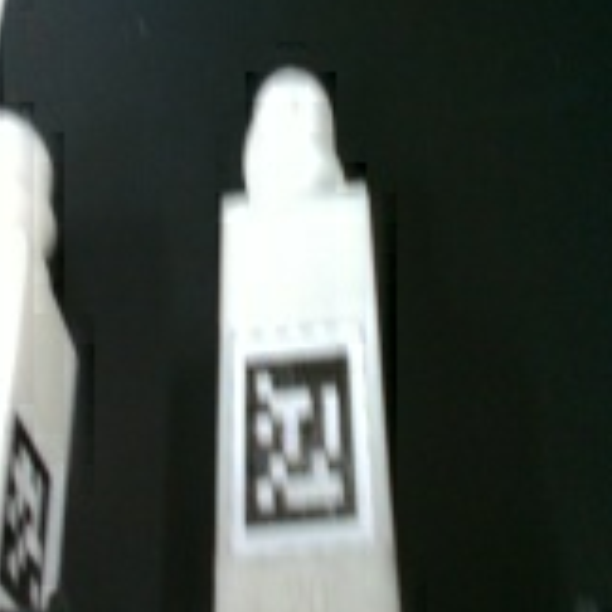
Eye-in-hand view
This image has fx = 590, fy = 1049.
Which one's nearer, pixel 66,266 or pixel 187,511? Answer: Going with pixel 187,511.
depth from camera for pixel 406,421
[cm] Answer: 14.5 centimeters or so.
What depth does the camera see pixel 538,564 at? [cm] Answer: Estimated at 13.5 centimeters.
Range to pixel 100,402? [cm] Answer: It's about 14.8 centimeters away.
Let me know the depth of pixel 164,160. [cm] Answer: 17.1 centimeters, roughly.
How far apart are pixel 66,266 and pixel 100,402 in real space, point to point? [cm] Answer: roughly 2.7 centimeters
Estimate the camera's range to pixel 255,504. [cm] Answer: Pixel 255,504 sits about 10.5 centimeters away.
